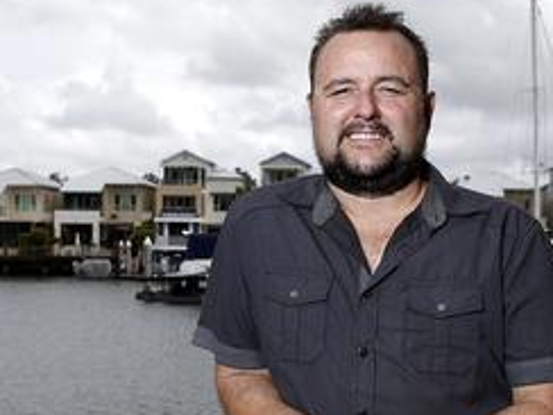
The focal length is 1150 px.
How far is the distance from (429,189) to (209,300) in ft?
1.71

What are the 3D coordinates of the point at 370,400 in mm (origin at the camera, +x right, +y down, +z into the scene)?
(180, 371, 2252)

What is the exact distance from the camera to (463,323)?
7.46 feet

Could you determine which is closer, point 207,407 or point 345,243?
point 345,243

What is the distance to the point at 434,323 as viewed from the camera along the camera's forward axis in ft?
7.43

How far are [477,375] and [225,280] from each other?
22.0 inches

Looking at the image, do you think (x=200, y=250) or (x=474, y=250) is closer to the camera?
(x=474, y=250)

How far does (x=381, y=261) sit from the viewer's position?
2338 mm

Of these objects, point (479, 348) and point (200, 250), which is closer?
point (479, 348)

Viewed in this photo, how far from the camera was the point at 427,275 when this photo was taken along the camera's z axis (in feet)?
7.59

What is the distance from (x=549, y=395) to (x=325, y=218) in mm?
562

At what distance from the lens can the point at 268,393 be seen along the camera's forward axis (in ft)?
7.62

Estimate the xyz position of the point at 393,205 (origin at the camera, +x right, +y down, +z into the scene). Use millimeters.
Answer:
(248, -5, 2481)

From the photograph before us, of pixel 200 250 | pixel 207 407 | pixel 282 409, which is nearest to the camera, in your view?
pixel 282 409

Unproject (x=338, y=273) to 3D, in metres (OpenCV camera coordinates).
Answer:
(0.13, 0.13, 2.35)

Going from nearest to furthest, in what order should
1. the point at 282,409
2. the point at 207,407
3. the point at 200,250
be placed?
the point at 282,409, the point at 207,407, the point at 200,250

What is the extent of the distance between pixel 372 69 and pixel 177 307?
191ft

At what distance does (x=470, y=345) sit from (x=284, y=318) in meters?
0.37

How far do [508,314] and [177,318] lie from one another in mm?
51156

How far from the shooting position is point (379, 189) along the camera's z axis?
2.45 meters

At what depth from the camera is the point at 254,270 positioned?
2.42 meters

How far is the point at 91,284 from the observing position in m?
77.5

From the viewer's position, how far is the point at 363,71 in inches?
97.5
